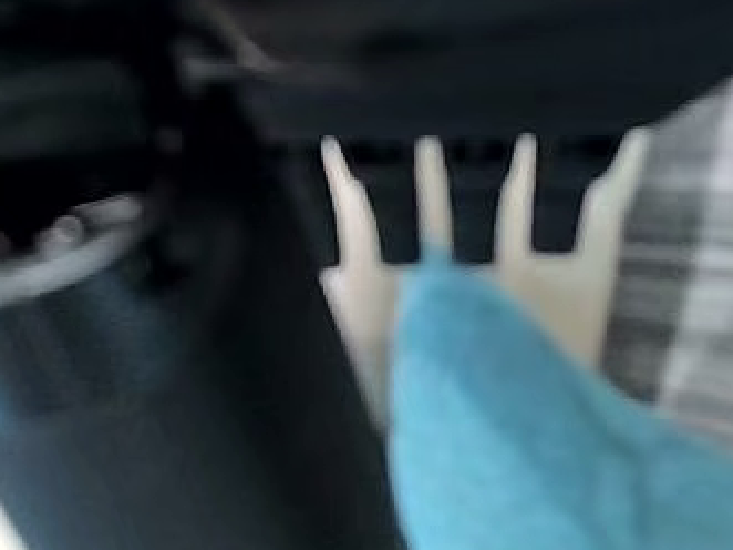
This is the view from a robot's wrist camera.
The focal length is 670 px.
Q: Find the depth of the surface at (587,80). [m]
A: Approx. 0.060 meters.
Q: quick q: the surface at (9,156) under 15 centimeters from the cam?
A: Yep.
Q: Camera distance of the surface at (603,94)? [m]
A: Approx. 0.061 meters.
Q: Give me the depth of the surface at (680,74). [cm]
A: Approx. 5.8 centimeters.
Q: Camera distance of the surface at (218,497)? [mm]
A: Approx. 67 millimeters.
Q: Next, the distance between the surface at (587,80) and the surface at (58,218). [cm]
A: Approx. 5.0 centimeters.
